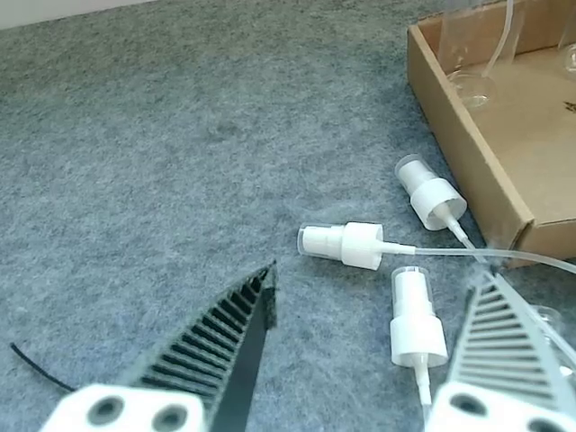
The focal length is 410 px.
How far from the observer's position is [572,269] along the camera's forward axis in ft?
0.566

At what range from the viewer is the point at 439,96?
0.223 meters

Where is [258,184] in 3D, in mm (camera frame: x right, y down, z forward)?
(-18, -20, 255)

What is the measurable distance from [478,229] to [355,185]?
7.0 centimetres

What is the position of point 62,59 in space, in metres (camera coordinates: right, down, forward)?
(-0.209, -0.144, 0.379)

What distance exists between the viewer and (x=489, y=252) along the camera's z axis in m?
0.187

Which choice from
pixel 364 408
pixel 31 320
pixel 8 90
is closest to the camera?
pixel 364 408

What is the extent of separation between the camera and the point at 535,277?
193 millimetres

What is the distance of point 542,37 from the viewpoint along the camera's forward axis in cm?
26.5

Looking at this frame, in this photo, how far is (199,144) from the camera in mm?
285

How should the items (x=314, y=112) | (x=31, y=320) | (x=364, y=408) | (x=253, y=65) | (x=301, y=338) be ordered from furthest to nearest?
(x=253, y=65), (x=314, y=112), (x=31, y=320), (x=301, y=338), (x=364, y=408)

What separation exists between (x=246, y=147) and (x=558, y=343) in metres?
0.203

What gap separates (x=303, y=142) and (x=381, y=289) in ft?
0.368

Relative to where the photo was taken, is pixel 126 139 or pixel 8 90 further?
pixel 8 90

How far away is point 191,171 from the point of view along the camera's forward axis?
0.893ft

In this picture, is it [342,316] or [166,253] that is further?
[166,253]

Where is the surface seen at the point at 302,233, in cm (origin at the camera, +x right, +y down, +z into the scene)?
(0.8, 1.0, 21.7)

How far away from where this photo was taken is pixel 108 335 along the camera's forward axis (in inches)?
8.57

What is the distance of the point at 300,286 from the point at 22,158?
0.805ft

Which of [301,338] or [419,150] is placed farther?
[419,150]

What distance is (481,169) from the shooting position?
0.623 feet

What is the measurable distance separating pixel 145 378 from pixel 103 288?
0.169 m

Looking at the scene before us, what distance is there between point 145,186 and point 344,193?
13.3 cm
